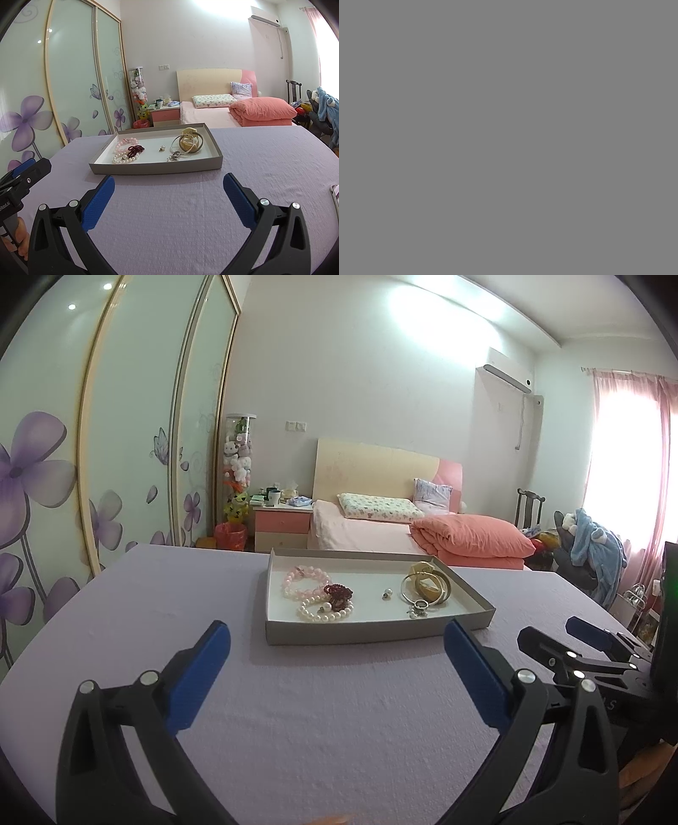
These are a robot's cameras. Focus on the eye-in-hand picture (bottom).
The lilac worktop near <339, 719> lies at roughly 19.7 centimetres from the camera.
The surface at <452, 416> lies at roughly 218.9 centimetres from the camera.
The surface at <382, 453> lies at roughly 218.8 centimetres from the camera.
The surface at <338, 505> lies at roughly 223.4 centimetres from the camera.
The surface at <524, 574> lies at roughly 57.9 centimetres from the camera.
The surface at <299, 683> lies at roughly 23.1 centimetres from the camera.
